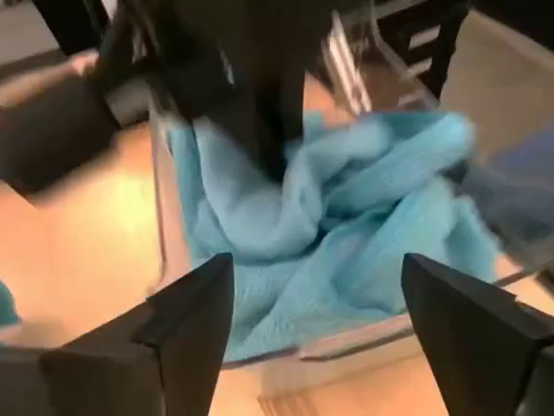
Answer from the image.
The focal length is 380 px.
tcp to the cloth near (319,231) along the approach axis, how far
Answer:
Roughly 5.5 centimeters.
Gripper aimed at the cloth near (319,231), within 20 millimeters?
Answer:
Yes.
